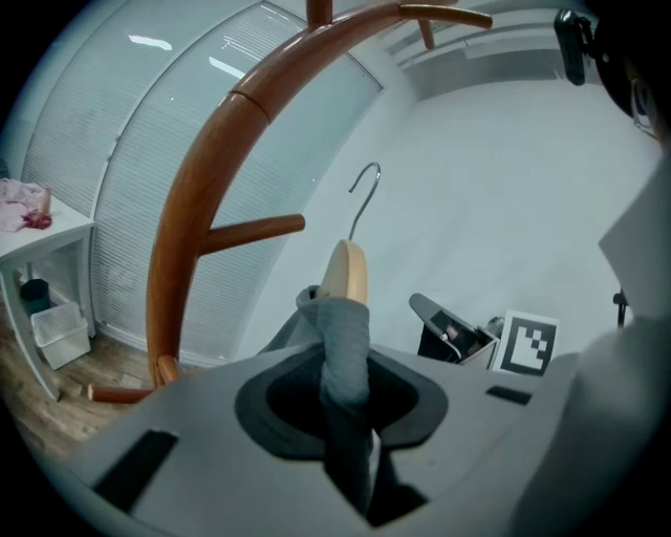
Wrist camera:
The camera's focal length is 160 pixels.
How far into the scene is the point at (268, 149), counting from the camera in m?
0.640 m, roughly.
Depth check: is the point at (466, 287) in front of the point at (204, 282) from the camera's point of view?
yes
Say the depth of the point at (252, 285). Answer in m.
I'd say 0.846 m.
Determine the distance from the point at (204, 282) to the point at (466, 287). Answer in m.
It's about 1.130 m.
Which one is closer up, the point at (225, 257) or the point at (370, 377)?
The nearer one is the point at (370, 377).
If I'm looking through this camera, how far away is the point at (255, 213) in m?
Somewhere near 0.735 m.
